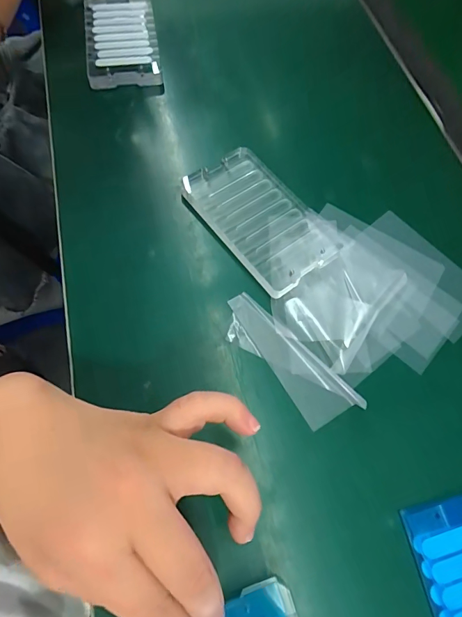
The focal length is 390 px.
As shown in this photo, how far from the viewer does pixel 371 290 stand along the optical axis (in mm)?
284

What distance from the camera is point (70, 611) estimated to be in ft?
0.82

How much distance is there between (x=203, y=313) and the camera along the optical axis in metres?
0.28

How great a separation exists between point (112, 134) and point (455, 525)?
38.0 centimetres

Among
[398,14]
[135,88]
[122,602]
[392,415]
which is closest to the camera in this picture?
[122,602]

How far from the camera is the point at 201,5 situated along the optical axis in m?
0.45

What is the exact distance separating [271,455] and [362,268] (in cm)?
15.1

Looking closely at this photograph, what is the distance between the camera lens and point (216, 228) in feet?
0.97

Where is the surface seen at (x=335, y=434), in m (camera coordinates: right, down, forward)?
(0.066, 0.079, 0.246)

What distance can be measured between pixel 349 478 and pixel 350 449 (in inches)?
0.67

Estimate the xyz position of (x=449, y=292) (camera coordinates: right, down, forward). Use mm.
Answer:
(164, -12, 293)

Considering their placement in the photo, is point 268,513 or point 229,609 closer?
point 229,609

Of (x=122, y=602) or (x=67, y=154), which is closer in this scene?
(x=122, y=602)

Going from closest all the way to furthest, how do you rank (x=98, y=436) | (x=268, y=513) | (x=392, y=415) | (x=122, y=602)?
(x=122, y=602) < (x=98, y=436) < (x=268, y=513) < (x=392, y=415)

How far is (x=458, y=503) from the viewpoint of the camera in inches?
9.08

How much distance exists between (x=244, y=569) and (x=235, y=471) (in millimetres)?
80

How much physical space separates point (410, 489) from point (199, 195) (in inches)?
9.86

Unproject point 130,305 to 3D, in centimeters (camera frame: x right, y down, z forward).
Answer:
(-7.4, -0.2, 28.5)

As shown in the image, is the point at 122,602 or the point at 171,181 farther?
the point at 171,181

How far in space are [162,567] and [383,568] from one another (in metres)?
0.14

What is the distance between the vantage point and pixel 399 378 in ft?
0.87

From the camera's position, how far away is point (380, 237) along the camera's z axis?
310 mm

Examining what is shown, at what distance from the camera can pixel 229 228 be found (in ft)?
0.96
